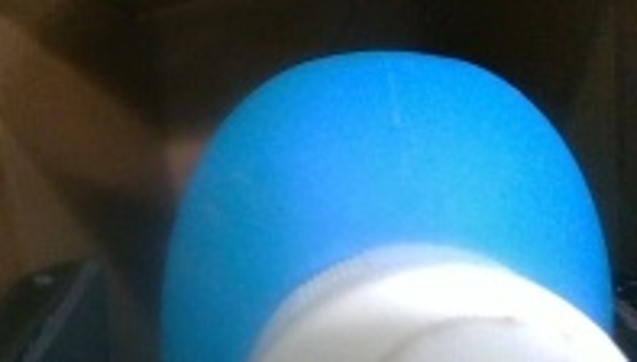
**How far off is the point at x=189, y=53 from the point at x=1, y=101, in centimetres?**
12.6 cm.

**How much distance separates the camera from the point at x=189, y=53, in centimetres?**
24.0 cm.

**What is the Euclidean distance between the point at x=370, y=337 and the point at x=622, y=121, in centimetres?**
7.5 cm.

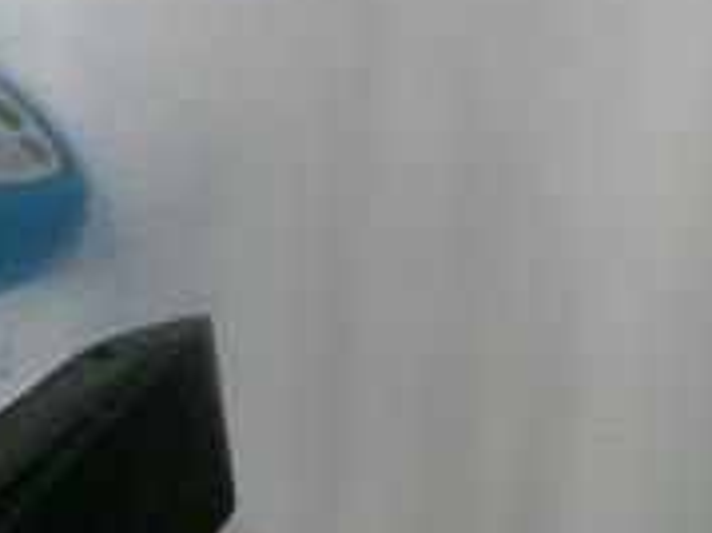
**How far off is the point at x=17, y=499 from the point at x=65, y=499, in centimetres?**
0.5 cm.

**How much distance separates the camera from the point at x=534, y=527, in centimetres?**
24.8 cm.

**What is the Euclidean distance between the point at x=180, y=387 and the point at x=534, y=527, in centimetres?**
18.3 cm.

